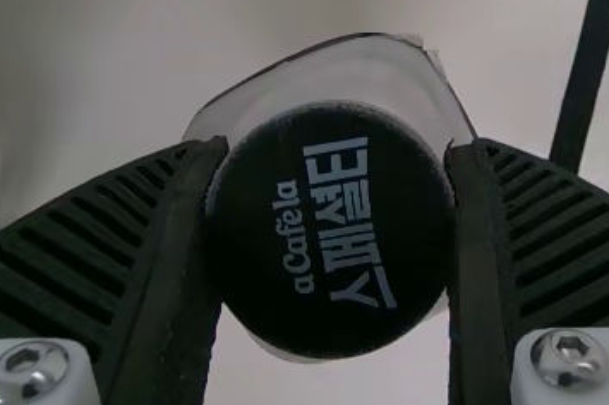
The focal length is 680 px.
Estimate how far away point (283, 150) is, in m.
0.096
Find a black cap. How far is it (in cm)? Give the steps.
Pixel: (330, 208)
Edges: (330, 103), (330, 357)
Apparent span = 357 - 103 = 254 px
Real span: about 3.9 cm
Depth = focal length * real span / apparent span = 680 * 3.9 / 254 = 10.4 cm
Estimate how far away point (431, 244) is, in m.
0.100
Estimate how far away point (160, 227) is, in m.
0.093
